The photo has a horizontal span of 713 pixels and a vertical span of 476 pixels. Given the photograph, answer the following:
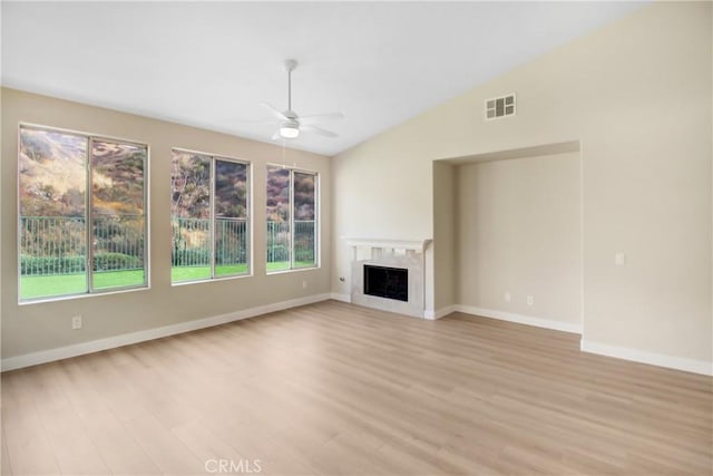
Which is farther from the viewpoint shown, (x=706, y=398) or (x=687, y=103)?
(x=687, y=103)

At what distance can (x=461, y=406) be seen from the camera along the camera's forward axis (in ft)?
9.39

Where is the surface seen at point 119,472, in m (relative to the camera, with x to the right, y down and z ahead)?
(-1.42, 1.40, 2.10)

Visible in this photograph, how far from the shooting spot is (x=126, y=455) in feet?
7.42

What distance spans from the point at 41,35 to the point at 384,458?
424 cm

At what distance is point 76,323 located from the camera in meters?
4.02

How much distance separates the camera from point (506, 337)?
183 inches

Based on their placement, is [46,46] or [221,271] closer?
[46,46]

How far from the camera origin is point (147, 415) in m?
2.74

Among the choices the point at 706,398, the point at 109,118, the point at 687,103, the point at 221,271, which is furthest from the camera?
the point at 221,271

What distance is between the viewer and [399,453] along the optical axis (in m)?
2.27

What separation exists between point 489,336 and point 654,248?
207 centimetres

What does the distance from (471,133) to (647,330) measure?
3179 millimetres

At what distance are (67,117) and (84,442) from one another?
3.44 metres

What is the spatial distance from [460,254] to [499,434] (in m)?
3.76

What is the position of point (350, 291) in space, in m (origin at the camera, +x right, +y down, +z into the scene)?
(-0.12, 1.03, 6.72)

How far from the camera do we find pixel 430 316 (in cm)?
555

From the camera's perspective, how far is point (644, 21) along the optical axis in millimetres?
3725

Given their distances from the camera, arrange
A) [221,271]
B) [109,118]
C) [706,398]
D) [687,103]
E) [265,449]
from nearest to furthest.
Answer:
[265,449], [706,398], [687,103], [109,118], [221,271]

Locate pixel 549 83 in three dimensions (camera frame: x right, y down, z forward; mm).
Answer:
(2408, -1929, 4359)

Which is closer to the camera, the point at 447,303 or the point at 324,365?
the point at 324,365

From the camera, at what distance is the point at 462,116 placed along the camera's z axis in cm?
513

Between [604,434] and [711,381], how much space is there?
1819 millimetres
